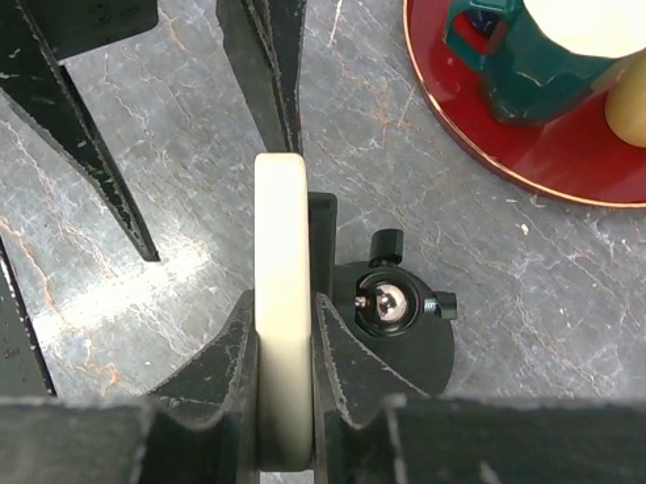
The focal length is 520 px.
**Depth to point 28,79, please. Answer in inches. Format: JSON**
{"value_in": 4.8}

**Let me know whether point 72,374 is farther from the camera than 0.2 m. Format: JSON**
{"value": true}

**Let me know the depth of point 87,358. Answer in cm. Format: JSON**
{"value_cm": 34.3}

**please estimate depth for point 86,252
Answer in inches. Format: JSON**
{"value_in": 14.2}

